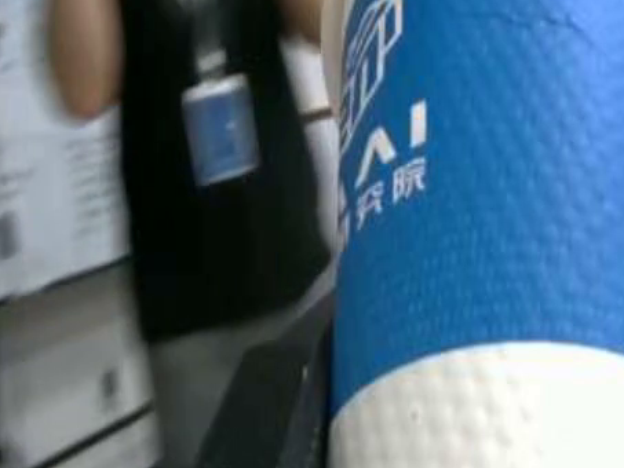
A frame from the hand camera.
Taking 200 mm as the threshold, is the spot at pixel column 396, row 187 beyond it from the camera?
no
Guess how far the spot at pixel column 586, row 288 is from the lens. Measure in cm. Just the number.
8.2
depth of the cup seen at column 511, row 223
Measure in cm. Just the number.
8.7
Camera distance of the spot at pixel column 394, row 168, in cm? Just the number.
10.1
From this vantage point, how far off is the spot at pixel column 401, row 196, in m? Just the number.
0.098
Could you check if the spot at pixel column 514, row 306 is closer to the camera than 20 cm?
yes
